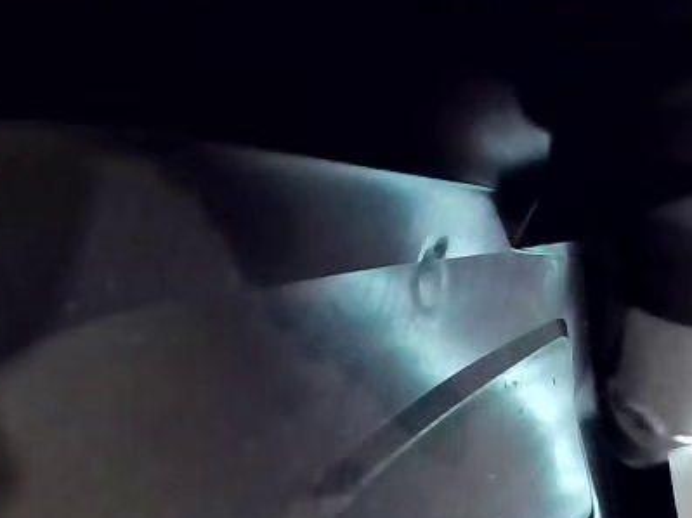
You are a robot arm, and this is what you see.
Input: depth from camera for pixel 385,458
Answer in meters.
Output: 0.100
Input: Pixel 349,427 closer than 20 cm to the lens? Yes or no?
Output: Yes
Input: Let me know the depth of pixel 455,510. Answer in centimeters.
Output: 11.1
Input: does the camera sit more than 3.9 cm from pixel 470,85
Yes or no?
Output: Yes
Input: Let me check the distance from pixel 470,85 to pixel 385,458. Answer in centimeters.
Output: 6.7
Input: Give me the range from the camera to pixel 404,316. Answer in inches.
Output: 4.3
